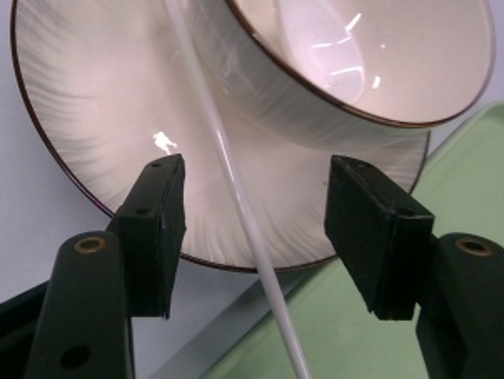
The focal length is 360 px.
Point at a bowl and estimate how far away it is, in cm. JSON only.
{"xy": [351, 59], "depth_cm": 16.4}
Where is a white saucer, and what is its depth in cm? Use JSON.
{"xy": [112, 107], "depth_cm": 15.1}
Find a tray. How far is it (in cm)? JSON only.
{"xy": [494, 189], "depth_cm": 20.9}
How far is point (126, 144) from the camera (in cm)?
14.8
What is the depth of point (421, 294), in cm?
7.4
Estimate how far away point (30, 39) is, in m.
0.129
